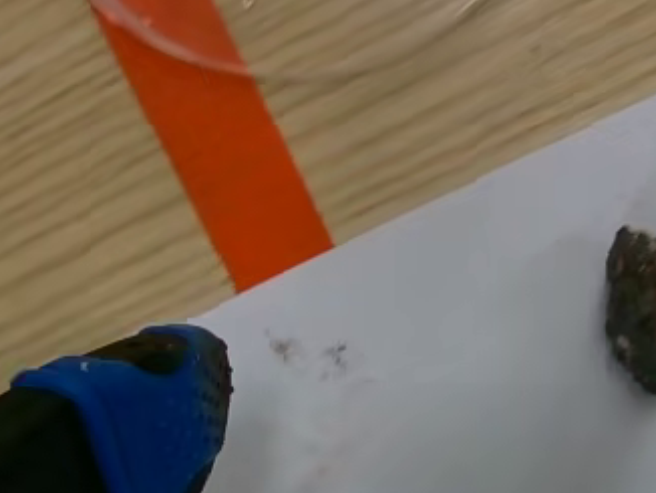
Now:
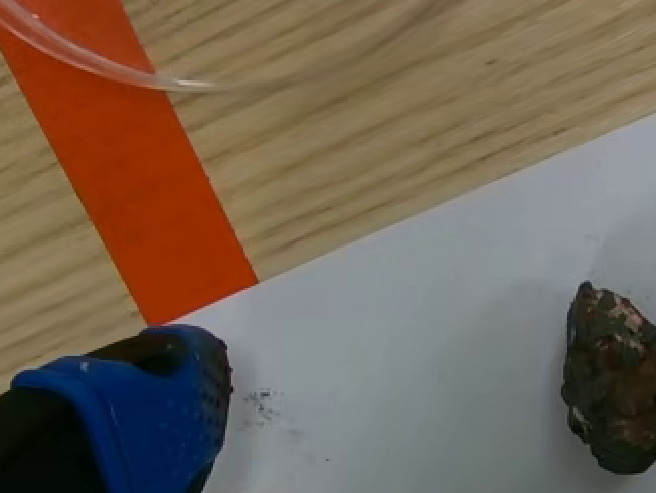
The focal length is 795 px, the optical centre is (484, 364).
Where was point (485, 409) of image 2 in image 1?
[537, 351]
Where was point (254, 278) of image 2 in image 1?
[330, 244]
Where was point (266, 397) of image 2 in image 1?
[343, 350]
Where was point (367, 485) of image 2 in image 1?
[433, 427]
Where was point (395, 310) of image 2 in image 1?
[456, 266]
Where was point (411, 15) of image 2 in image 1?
[465, 12]
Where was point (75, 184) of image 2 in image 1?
[175, 166]
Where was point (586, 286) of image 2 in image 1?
[624, 230]
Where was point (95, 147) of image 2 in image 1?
[194, 134]
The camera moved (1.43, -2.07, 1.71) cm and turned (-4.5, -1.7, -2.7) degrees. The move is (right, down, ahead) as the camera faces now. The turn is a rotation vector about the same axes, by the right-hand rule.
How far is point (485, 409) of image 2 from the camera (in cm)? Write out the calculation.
Same point in image 1: (537, 351)
Lens distortion: small
Without the rotation = (537, 351) rotated by (4.5, 1.7, 2.7) degrees = (563, 291)
Disparity in y = 291 - 409 = -118 px
Pixels from centre = 291 - 364 = -73 px
Depth = (focal length * move down - pixels from centre * move ahead) / disparity = (795 * (-2.07) - (-73) * 1.71) / (-118) = (-1645.65 - (-124.83)) / (-118) = -1520.82 / (-118) = 12.9 cm
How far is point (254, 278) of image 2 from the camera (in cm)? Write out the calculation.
Same point in image 1: (330, 244)
Lens distortion: small
Without the rotation = (330, 244) rotated by (4.5, 1.7, 2.7) degrees = (360, 173)
Disparity in x = 360 - 254 = 106 px
Pixels from centre = 360 - 484 = -124 px
Depth = (focal length * move right - pixels from centre * move ahead) / disparity = (795 * 1.43 - (-124) * 1.71) / 106 = (1136.85 - (-212.04)) / 106 = 1348.89 / 106 = 12.7 cm
